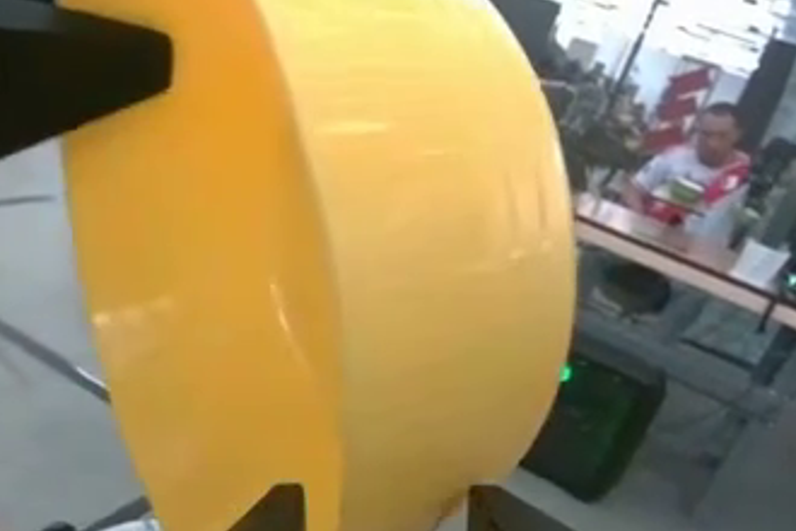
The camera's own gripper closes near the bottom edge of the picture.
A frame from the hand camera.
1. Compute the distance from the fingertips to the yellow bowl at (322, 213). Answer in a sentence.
Distance is 46 millimetres.
